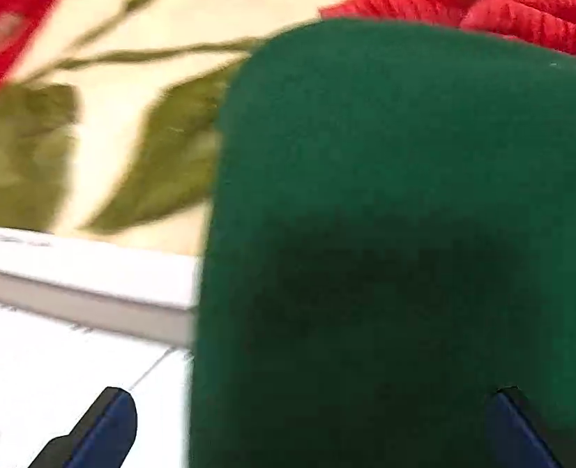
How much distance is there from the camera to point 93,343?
20.5cm

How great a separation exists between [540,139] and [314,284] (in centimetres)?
11.7

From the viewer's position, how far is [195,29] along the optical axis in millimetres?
319

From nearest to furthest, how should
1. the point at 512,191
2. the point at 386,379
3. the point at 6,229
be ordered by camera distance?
the point at 386,379
the point at 512,191
the point at 6,229

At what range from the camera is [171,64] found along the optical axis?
30.0 cm

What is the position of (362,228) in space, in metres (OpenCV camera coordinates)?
(0.027, -0.002, 0.155)

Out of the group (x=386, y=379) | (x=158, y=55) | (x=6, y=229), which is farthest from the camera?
(x=158, y=55)

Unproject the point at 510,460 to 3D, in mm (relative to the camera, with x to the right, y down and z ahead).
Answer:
(56, 57, 86)

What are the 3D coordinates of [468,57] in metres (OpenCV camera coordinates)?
(0.082, -0.084, 0.176)

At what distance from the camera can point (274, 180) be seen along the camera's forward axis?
17.1cm

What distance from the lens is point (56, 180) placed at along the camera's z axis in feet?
0.846

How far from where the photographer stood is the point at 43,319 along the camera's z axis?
0.213 meters

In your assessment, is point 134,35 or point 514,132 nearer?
point 514,132

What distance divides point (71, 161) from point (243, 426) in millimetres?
220

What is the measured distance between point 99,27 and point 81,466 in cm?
38.4

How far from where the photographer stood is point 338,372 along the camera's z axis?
13.3 cm

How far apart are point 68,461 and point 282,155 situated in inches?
5.41

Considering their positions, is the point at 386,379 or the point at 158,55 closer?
the point at 386,379

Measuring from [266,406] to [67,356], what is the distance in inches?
5.22

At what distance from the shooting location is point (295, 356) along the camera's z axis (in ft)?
0.449

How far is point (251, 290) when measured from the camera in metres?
0.150
